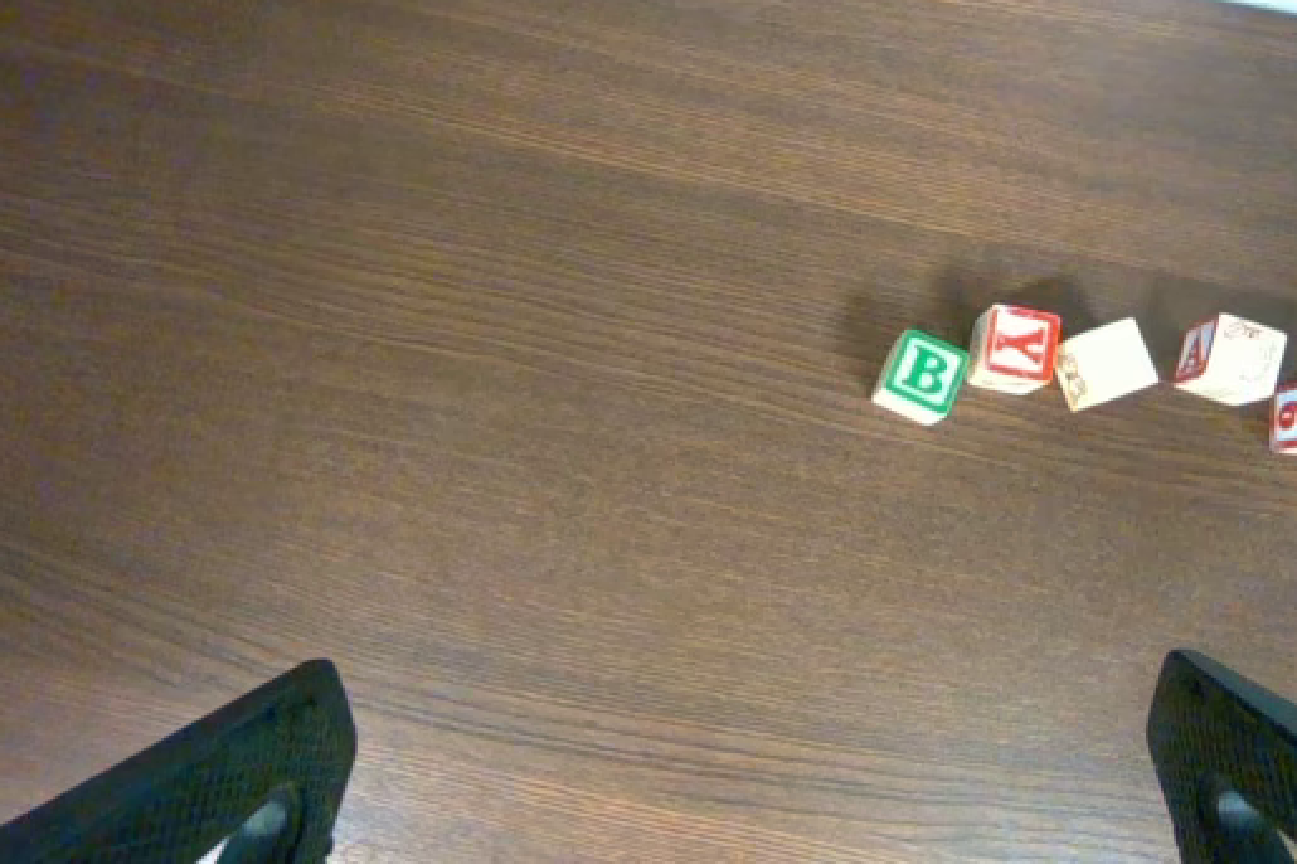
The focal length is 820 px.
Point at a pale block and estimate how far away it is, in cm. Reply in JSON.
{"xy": [1104, 363], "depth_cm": 35.1}
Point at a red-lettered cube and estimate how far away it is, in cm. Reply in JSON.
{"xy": [1011, 343], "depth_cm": 35.1}
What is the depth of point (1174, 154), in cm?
39.8
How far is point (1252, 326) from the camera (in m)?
0.35
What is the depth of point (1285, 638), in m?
0.36
